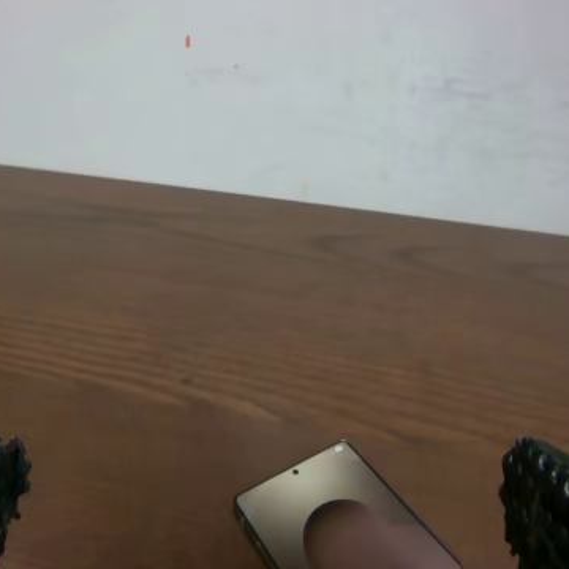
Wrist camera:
- From fingertips to the phone seen at column 326, row 519, what's the distance in cm?
- 17.9 centimetres
